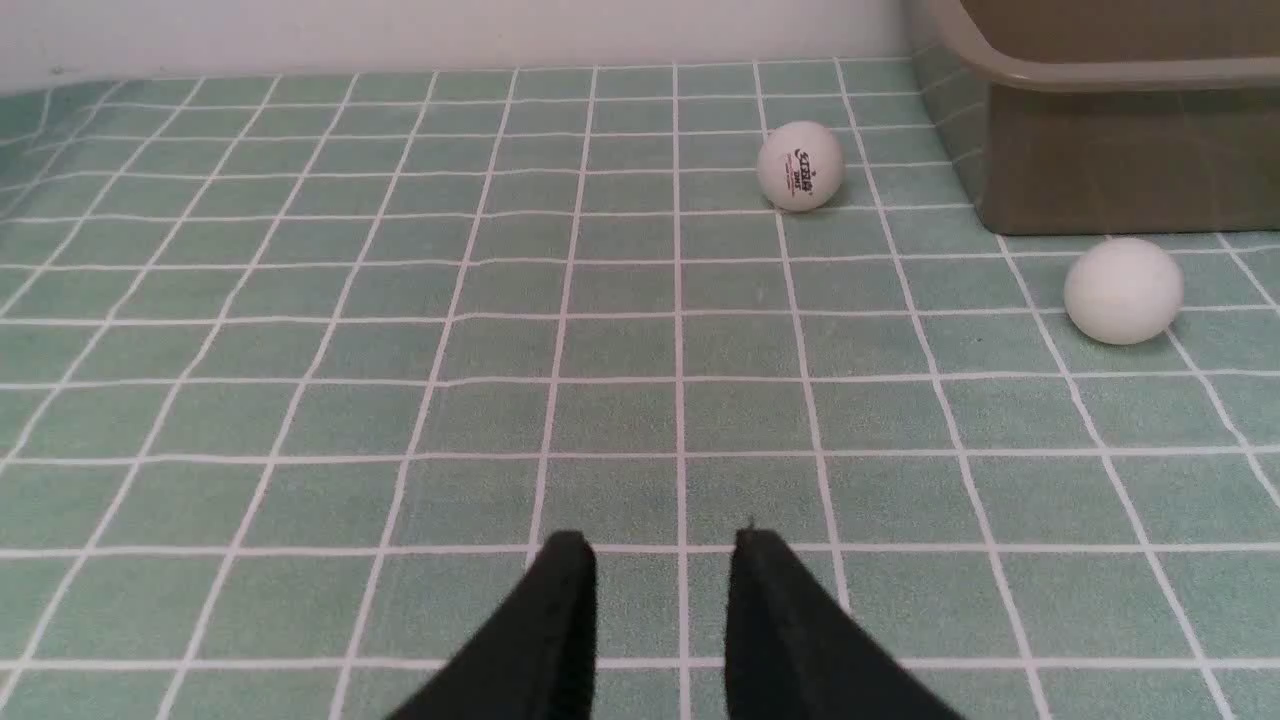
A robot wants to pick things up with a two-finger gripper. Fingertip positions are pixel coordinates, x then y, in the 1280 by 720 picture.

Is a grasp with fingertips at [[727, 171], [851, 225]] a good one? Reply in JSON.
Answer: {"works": true}

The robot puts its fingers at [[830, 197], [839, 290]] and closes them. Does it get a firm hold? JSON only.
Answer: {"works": false, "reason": "finger_hits_object"}

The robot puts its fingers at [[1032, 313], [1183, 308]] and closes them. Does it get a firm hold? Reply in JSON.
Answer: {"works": true}

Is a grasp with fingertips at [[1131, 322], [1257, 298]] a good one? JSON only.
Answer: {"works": false, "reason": "finger_hits_object"}

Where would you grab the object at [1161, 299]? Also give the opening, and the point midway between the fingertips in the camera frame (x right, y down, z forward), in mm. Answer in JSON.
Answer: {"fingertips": [[1021, 320], [1202, 313]], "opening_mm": 70, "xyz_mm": [180, -21, 350]}

